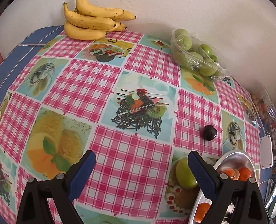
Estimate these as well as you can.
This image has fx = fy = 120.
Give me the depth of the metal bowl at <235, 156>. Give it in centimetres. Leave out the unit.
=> 16
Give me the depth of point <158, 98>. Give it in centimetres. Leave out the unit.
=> 21
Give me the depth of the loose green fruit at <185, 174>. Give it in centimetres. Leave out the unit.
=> 13
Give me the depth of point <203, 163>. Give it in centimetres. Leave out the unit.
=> 8
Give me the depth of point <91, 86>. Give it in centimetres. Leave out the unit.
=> 20
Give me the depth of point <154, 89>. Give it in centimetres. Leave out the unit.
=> 22
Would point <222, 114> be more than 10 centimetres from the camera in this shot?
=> Yep
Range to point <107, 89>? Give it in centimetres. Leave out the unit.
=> 20
